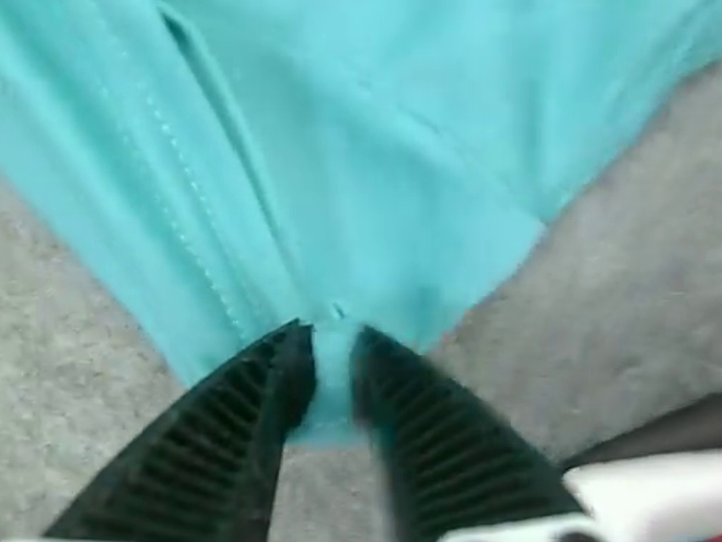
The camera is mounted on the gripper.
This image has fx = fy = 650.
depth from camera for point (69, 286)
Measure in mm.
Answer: 156 millimetres
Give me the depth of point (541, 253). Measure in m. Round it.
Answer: 0.16 metres
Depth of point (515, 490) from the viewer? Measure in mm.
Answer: 89 millimetres
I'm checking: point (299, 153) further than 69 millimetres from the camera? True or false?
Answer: True
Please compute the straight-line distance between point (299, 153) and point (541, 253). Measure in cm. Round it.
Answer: 6 centimetres
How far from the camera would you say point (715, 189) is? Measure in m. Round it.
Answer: 0.15 metres
